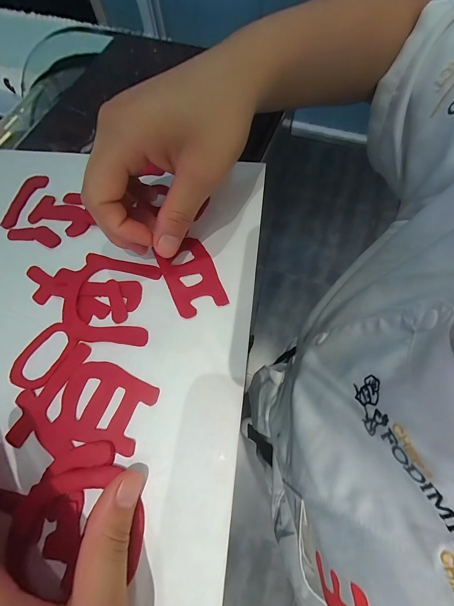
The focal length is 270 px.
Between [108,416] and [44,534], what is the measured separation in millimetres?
61

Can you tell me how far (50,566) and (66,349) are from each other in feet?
0.360

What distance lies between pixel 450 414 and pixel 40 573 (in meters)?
0.210

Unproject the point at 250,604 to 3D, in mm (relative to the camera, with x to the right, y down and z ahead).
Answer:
(88, 1119, 1014)

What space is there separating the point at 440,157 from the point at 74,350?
306 millimetres

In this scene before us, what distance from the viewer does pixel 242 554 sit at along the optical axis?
1.075m

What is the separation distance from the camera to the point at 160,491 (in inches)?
5.81

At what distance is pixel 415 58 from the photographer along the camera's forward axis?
220mm

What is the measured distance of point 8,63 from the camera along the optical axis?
0.981 meters

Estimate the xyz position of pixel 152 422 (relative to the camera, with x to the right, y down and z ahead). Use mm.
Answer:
(-43, 70, 160)

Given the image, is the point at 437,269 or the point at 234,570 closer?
the point at 437,269

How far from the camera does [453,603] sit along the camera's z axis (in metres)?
0.120

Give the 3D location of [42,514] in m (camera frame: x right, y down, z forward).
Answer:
(-0.096, 0.110, 0.142)

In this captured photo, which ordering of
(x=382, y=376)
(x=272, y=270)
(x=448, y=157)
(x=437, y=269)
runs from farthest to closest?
1. (x=272, y=270)
2. (x=448, y=157)
3. (x=437, y=269)
4. (x=382, y=376)

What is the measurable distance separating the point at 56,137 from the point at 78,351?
0.689 ft

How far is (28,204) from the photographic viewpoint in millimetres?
220

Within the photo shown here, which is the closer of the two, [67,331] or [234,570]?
[67,331]

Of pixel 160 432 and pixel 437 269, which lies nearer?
pixel 160 432

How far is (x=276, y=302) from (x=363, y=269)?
125.1cm

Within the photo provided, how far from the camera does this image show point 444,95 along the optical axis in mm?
205

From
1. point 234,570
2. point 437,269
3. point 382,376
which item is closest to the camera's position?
point 382,376

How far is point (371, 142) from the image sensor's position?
0.277 metres

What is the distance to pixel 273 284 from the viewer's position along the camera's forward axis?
59.25 inches
